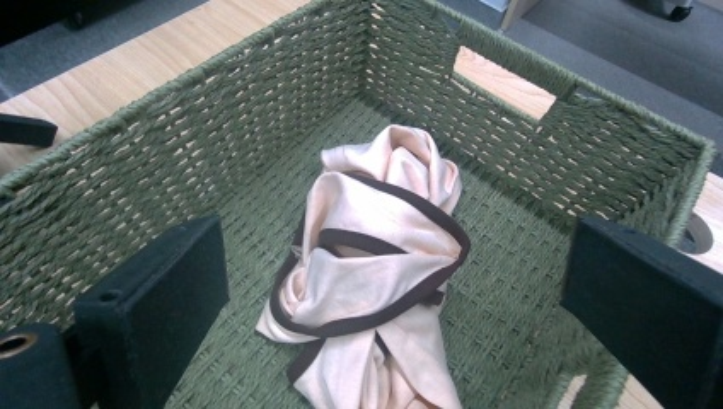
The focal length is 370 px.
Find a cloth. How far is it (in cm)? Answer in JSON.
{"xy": [381, 246], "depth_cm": 21.2}
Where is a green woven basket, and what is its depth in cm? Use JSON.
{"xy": [208, 149], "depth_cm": 25.2}
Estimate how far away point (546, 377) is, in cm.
19.8
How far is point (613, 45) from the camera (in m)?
1.513
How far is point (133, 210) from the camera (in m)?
0.232
